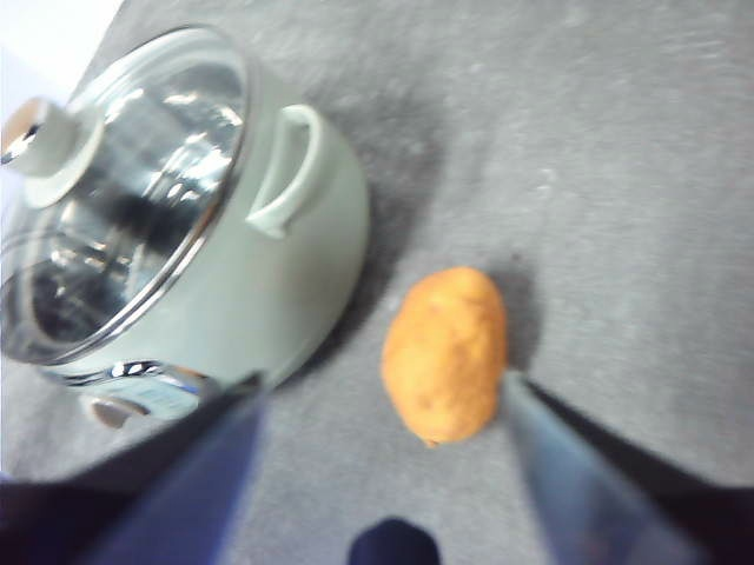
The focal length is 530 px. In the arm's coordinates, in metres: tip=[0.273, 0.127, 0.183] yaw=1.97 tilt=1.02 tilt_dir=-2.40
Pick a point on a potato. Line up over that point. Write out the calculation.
Potato: pixel (448, 351)
Going straight down, the gripper lands at: (549, 498)
Error right in the image ≈ -0.028 m
Error up in the image ≈ 0.063 m
Image right, in the arm's axes = (cos(yaw), sin(yaw)) = (cos(1.97), sin(1.97)) = (-0.389, 0.921)
Image up, in the arm's axes = (-sin(yaw), cos(yaw)) = (-0.921, -0.389)
Move = error right × image right + error up × image up = -0.028 × (-0.389, 0.921) + 0.063 × (-0.921, -0.389) = (-0.047, -0.050) m
Goal = tip + move = (0.273, 0.127) + (-0.047, -0.050) = (0.226, 0.077) m
Distance to move = √((-0.047)² + (-0.050)²) = 0.069 m
Already lined up (within 0.02 m)? 0.069 ≥ 0.02, so no
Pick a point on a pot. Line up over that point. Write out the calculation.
Pot: pixel (237, 271)
Going straight down, the gripper lands at: (549, 498)
Error right in the image ≈ -0.123 m
Error up in the image ≈ 0.105 m
Image right, in the arm's axes = (cos(yaw), sin(yaw)) = (cos(1.97), sin(1.97)) = (-0.389, 0.921)
Image up, in the arm's axes = (-sin(yaw), cos(yaw)) = (-0.921, -0.389)
Move = error right × image right + error up × image up = -0.123 × (-0.389, 0.921) + 0.105 × (-0.921, -0.389) = (-0.049, -0.154) m
Goal = tip + move = (0.273, 0.127) + (-0.049, -0.154) = (0.224, -0.027) m
Distance to move = √((-0.049)² + (-0.154)²) = 0.162 m
Already lined up (within 0.02 m)? 0.162 ≥ 0.02, so no
